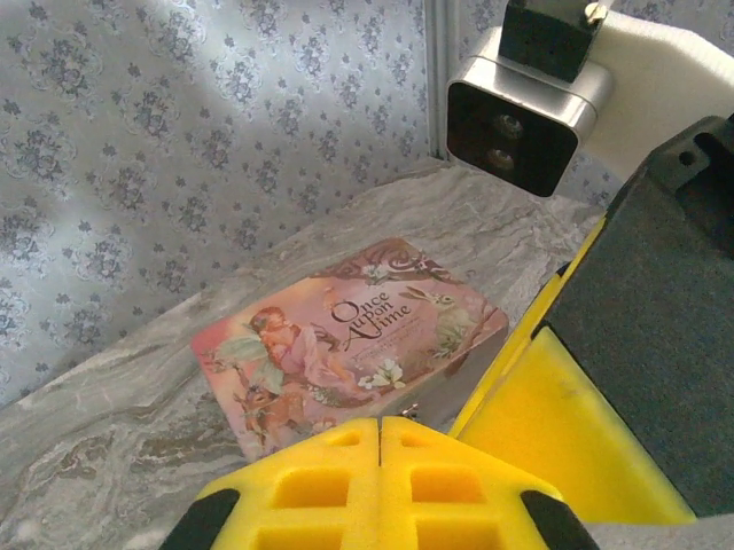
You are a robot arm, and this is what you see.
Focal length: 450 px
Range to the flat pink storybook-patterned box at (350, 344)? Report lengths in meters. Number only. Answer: 0.394
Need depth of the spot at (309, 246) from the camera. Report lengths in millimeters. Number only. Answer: 662
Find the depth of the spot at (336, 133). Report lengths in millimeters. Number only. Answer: 694
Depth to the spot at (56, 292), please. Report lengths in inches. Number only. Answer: 19.4
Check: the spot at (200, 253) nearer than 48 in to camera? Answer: yes
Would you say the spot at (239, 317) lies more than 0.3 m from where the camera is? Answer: yes
